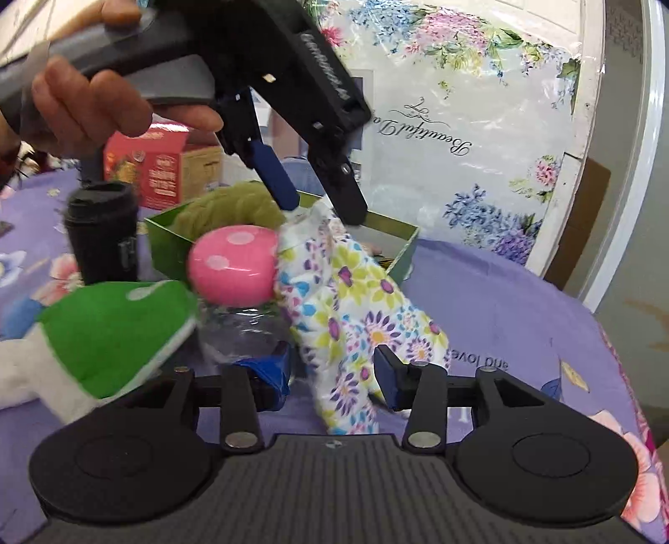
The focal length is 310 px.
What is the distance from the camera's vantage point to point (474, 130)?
1.308 feet

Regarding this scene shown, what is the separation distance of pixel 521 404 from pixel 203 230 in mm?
302

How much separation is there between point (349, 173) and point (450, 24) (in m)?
0.409

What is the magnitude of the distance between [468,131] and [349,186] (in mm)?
352

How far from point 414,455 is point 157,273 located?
381 millimetres

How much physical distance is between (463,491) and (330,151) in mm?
148

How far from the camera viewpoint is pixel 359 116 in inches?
4.98

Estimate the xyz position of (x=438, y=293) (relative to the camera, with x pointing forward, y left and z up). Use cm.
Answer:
(38.3, -13.1, -2.7)

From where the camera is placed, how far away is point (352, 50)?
15.89 inches

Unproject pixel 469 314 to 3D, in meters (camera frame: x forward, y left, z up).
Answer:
(0.352, -0.163, -0.050)

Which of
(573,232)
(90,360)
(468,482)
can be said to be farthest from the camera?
(573,232)

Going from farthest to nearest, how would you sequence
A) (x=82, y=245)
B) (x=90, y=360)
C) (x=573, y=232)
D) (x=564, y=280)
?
(x=564, y=280), (x=573, y=232), (x=82, y=245), (x=90, y=360)

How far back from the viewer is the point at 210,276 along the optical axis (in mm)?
161

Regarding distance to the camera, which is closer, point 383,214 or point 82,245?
point 82,245

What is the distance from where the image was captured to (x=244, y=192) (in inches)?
11.94

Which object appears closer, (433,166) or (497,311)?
(497,311)

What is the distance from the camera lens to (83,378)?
0.149 m

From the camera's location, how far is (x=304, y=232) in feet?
0.574

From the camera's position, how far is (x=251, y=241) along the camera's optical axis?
17.9cm

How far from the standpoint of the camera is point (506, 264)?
17.21 inches

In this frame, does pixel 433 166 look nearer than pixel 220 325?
No

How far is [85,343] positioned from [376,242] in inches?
14.20

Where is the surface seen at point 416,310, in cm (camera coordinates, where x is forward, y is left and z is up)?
(24.8, -6.6, -3.1)
